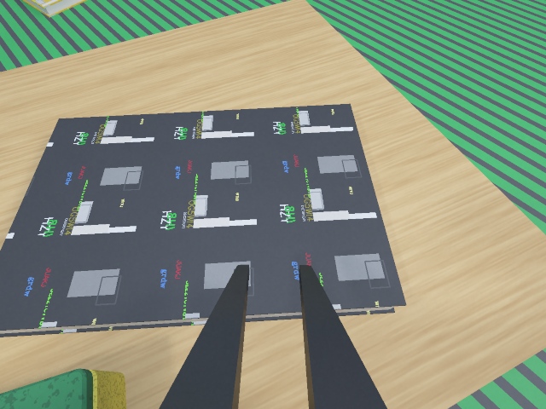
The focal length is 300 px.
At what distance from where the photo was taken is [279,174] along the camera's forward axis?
168mm

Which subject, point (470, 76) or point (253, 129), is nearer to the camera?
point (253, 129)

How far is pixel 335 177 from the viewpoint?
6.52 inches

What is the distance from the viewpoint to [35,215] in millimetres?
156

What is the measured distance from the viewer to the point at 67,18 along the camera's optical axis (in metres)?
0.291

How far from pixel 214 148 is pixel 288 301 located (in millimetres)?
98

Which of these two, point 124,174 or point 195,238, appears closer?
point 195,238

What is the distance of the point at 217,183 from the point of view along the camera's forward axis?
6.49 inches

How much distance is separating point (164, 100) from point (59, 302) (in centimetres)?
15.2

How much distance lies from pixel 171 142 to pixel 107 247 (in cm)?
7.0

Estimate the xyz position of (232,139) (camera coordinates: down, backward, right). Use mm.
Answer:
(-39, -182, -24)

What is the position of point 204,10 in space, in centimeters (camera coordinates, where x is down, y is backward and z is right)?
(-19.0, -29.5, -6.7)

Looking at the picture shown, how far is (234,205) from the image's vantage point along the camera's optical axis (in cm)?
15.7

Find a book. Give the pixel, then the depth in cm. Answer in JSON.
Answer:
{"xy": [194, 221], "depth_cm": 15.3}

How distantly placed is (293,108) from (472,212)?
0.123m

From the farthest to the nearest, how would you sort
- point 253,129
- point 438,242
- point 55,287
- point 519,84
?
point 519,84
point 253,129
point 438,242
point 55,287

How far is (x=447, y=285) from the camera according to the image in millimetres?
150

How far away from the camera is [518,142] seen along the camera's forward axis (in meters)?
0.200
